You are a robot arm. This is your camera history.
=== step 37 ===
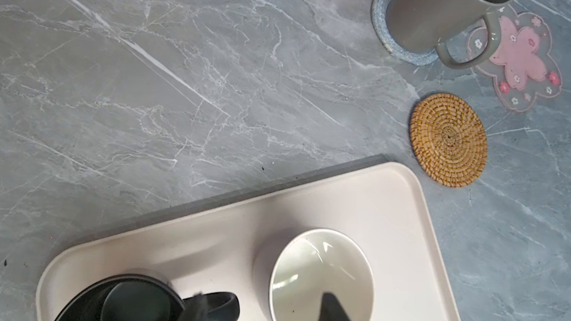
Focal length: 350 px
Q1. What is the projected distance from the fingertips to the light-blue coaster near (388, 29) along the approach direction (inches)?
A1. 14.5 inches

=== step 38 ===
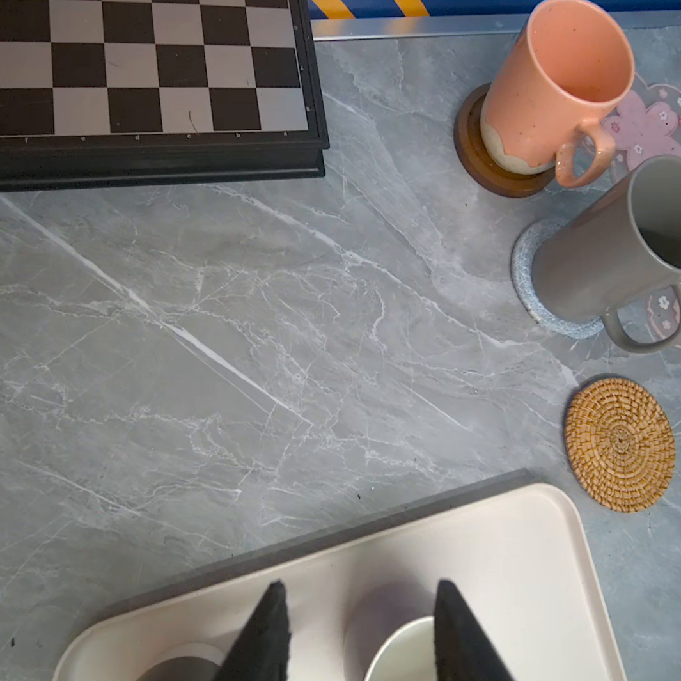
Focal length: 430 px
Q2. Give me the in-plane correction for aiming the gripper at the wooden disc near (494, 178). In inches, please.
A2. Right: 5.0 inches, then up: 2.0 inches

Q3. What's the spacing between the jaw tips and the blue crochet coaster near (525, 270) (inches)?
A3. 13.9 inches

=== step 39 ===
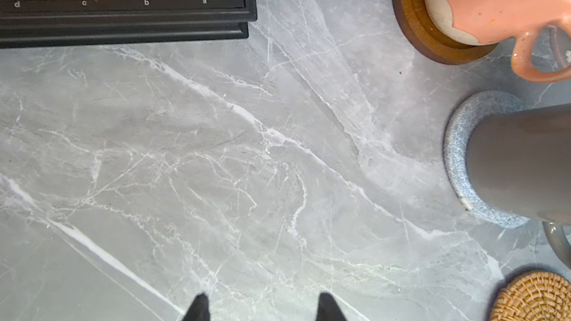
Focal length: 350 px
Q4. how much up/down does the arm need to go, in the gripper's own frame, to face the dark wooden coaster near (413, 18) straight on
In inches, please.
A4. Up: 1.1 inches

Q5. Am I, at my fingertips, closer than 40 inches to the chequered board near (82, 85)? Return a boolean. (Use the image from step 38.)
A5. True

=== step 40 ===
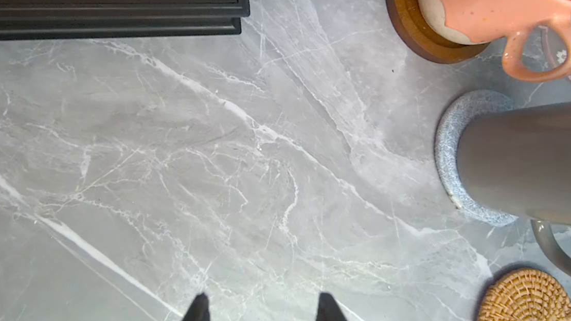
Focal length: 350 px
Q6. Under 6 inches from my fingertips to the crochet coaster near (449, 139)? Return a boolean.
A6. False

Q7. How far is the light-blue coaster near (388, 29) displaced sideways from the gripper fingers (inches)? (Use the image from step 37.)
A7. Right: 6.3 inches

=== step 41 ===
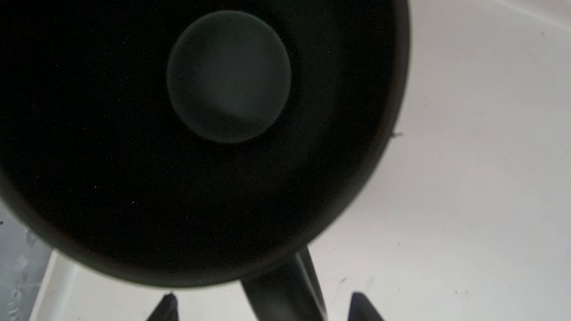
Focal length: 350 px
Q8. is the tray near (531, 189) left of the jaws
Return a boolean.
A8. False

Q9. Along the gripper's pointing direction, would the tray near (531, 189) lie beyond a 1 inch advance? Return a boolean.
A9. True

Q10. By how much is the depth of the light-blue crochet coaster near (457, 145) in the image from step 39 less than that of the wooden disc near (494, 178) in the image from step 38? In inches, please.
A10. 4.2 inches

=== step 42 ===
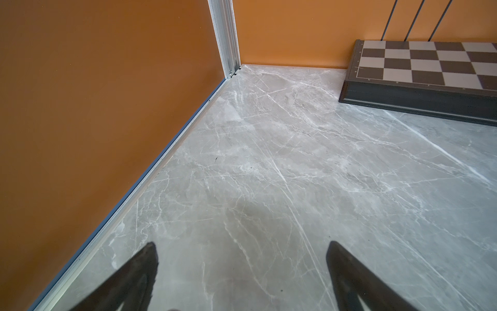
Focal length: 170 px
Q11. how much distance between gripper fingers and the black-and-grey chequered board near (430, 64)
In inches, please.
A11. 15.3 inches

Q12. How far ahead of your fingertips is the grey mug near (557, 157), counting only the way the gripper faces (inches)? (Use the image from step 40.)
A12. 4.5 inches

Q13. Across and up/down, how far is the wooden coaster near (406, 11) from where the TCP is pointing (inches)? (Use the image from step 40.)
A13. Right: 4.8 inches, then up: 1.3 inches

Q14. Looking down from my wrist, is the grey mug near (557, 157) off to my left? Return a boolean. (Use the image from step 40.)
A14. False

